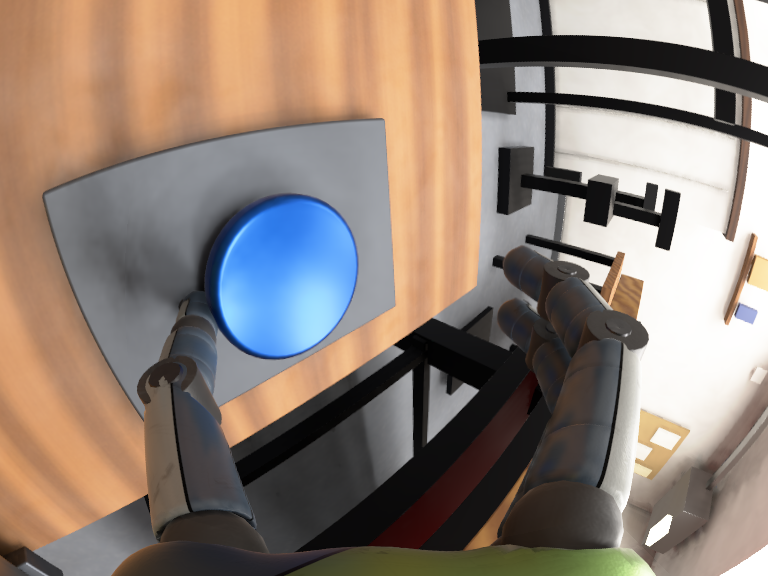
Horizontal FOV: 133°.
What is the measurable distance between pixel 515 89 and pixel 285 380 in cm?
202.8

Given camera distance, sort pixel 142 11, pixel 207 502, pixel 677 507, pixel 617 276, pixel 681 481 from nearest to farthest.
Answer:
pixel 207 502, pixel 142 11, pixel 617 276, pixel 677 507, pixel 681 481

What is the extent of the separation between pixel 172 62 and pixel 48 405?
16.8 centimetres

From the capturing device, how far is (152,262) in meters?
0.113

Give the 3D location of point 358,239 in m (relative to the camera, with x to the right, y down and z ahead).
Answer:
(-0.015, -0.029, 0.193)

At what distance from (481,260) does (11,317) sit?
1982 mm

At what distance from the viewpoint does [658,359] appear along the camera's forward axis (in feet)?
8.242

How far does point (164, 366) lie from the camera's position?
0.077 meters

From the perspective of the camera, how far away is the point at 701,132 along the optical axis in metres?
1.304

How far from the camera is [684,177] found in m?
1.530

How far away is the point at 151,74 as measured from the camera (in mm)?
94

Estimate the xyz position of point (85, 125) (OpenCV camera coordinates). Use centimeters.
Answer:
(-11.9, -6.5, 8.2)

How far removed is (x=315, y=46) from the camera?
142 millimetres

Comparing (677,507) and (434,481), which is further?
(677,507)

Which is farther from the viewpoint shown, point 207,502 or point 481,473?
point 481,473

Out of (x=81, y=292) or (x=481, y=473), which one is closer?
(x=81, y=292)

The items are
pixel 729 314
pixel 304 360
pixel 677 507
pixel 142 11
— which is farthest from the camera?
pixel 677 507

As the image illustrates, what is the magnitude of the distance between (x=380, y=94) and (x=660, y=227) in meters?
1.598

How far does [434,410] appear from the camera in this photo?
207.6 cm

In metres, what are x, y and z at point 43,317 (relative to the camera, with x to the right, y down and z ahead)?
(-0.146, 0.013, 0.087)

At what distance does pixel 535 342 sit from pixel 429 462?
54.1 centimetres

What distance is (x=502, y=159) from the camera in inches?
67.34

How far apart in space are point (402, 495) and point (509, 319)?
20.03 inches
